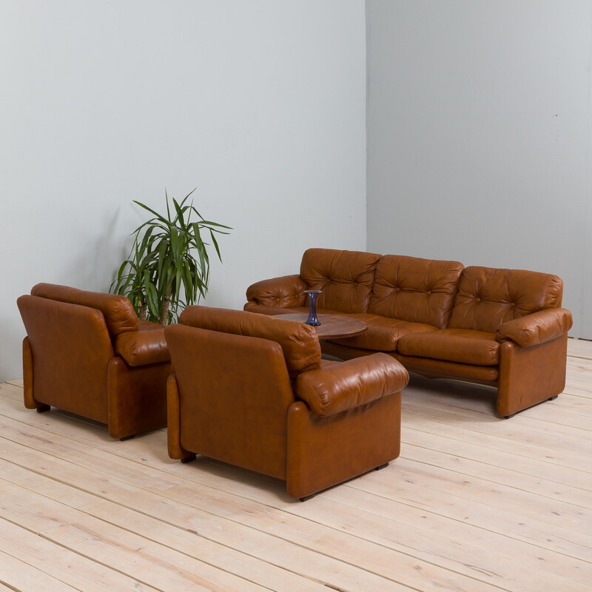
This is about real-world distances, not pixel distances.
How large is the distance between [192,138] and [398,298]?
89.7 inches

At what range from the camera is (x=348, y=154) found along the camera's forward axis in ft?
26.6

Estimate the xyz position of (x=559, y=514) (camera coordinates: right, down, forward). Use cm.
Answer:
(115, 96, 331)

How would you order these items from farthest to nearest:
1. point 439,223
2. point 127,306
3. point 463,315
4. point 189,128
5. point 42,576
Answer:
point 439,223, point 189,128, point 463,315, point 127,306, point 42,576

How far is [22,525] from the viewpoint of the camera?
324 cm

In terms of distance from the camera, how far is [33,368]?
4.74m

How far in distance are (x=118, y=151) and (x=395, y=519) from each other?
3.89 meters

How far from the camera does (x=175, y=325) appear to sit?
376cm

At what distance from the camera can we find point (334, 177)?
7.95m

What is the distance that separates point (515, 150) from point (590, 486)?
422 centimetres

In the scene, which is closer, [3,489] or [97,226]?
[3,489]

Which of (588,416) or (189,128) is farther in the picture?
(189,128)

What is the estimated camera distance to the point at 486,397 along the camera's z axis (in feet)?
16.8

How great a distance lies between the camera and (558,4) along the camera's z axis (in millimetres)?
6656

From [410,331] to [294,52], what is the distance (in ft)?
11.3

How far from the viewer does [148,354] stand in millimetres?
4219

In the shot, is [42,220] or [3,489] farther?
[42,220]

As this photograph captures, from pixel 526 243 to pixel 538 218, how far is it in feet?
0.84

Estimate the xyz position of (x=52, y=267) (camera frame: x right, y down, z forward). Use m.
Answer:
(-1.82, -0.21, 5.68)

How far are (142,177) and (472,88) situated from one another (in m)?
3.36

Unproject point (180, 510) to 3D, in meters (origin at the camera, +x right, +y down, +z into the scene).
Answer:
(-0.52, 0.96, 3.38)

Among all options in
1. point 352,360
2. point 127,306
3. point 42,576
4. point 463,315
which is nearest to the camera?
point 42,576

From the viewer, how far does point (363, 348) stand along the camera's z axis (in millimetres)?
5242
